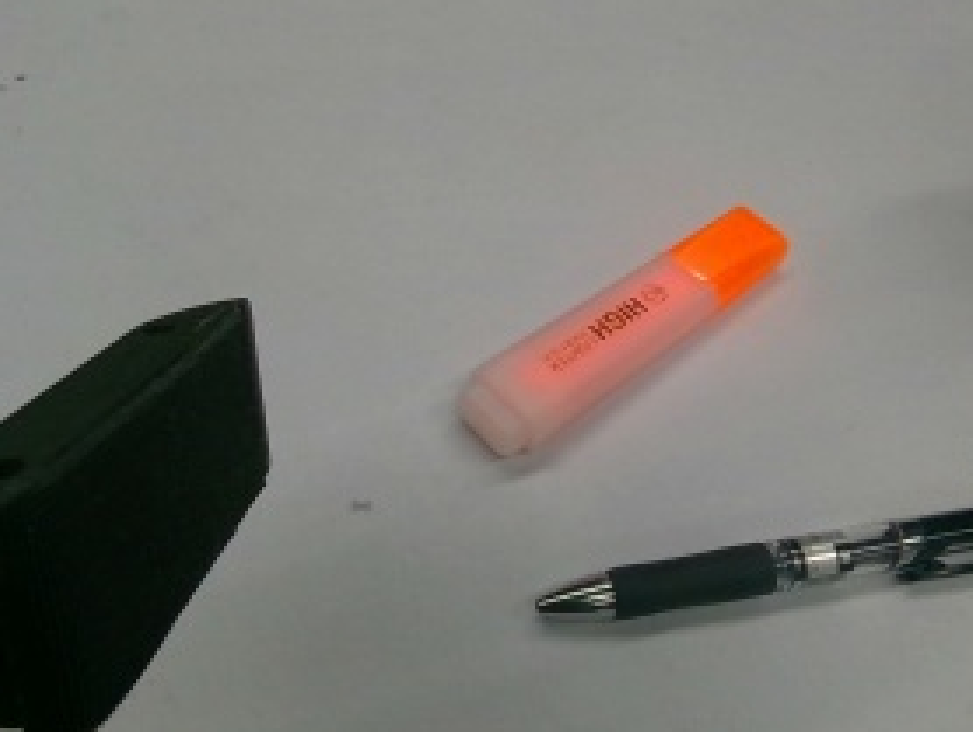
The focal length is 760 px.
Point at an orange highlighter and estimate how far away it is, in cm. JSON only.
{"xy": [628, 330], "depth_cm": 20.4}
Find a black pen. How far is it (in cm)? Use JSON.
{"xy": [796, 565], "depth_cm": 17.6}
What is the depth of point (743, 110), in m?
0.309
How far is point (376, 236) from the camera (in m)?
0.232
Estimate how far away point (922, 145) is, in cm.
31.4
